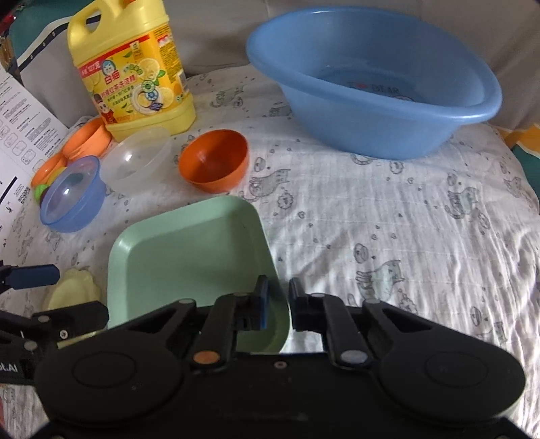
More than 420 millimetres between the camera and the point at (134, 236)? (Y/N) N.
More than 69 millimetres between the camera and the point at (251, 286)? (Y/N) Y.
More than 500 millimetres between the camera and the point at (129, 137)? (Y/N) N.
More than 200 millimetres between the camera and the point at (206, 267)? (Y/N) N.
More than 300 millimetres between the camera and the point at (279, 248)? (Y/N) N.
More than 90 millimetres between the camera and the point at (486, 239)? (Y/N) Y.
